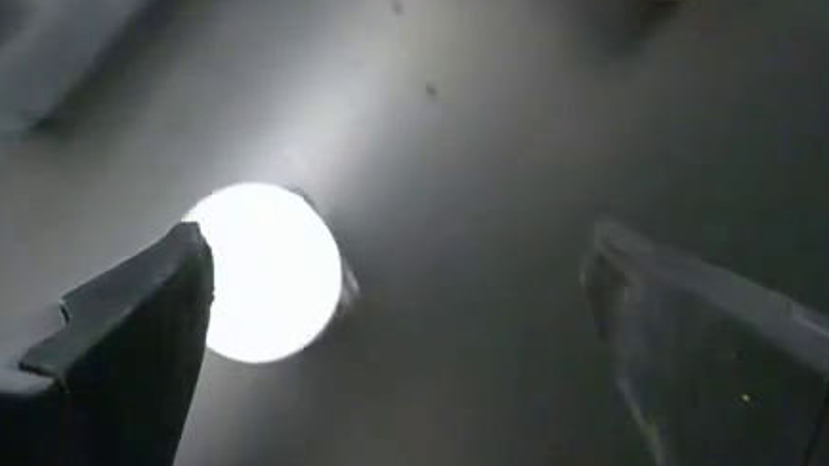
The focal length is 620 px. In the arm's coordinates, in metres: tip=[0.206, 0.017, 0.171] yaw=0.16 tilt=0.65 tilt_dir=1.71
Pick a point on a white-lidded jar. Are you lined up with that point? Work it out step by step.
White-lidded jar: pixel (264, 272)
Going straight down, the gripper lands at: (359, 304)
Offset right in the picture ≈ -0.029 m
Offset up in the picture ≈ 0.002 m
Picture right, in the arm's axes = (cos(yaw), sin(yaw)) = (cos(0.16), sin(0.16)) = (0.987, 0.159)
Picture up, in the arm's axes = (-sin(yaw), cos(yaw)) = (-0.159, 0.987)
Move = offset right * picture right + offset up * picture up = -0.029 * (0.987, 0.159) + 0.002 * (-0.159, 0.987) = (-0.029, -0.003) m
Goal = tip + move = (0.206, 0.017) + (-0.029, -0.003) = (0.177, 0.014) m
Distance to move = sqrt((-0.029)^2 + (-0.003)^2) = 0.029 m
Lined up (within 0.02 m)? 0.029 >= 0.02, so no
